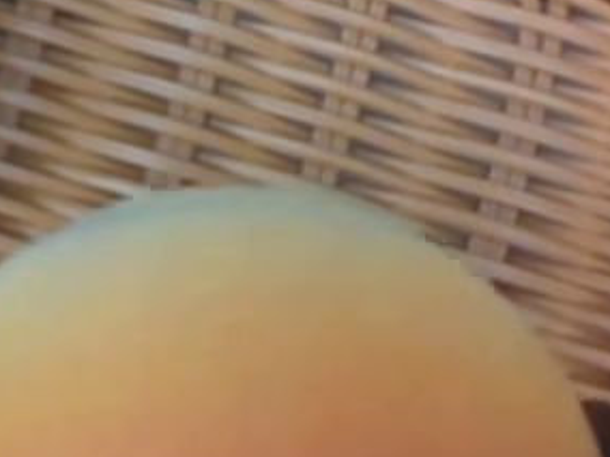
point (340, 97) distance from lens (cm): 19.0
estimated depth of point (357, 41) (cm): 19.0
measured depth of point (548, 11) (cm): 19.4
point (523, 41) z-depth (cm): 19.3
